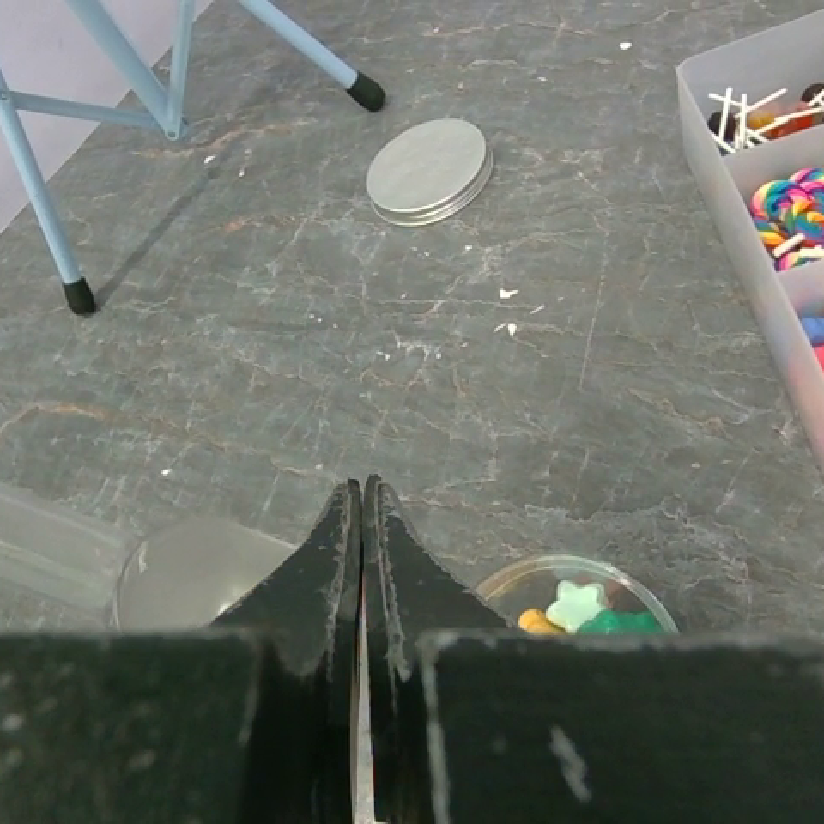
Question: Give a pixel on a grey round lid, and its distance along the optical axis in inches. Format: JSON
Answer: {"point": [430, 170], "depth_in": 19}

